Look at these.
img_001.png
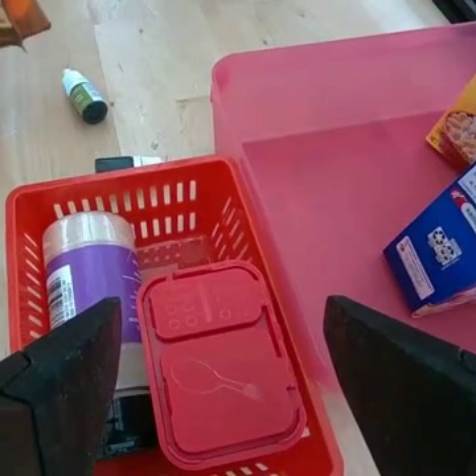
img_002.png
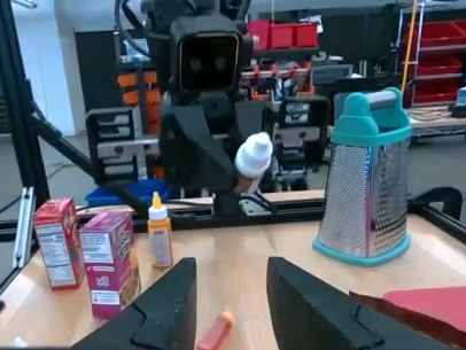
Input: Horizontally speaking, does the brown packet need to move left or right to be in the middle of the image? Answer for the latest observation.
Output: left
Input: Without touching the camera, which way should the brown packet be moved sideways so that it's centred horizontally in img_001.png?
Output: right
